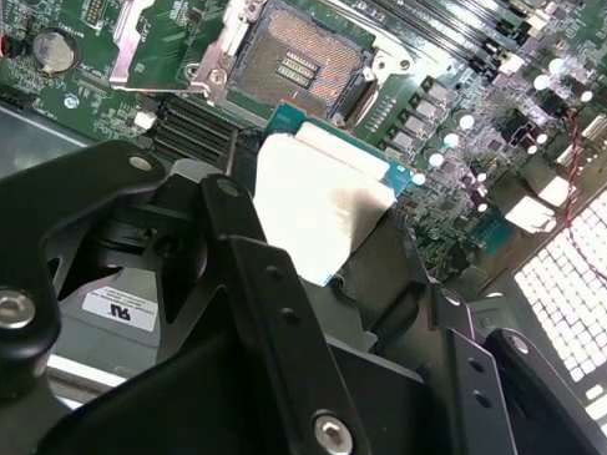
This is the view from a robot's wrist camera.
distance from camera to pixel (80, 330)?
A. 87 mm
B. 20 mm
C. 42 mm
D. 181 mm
D
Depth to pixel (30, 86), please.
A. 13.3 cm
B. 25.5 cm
B
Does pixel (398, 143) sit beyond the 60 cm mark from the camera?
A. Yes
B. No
B
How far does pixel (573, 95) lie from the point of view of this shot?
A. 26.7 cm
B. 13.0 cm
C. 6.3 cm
A
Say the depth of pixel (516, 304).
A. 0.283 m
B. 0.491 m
A
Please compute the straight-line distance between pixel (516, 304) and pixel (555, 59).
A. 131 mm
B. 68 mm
A
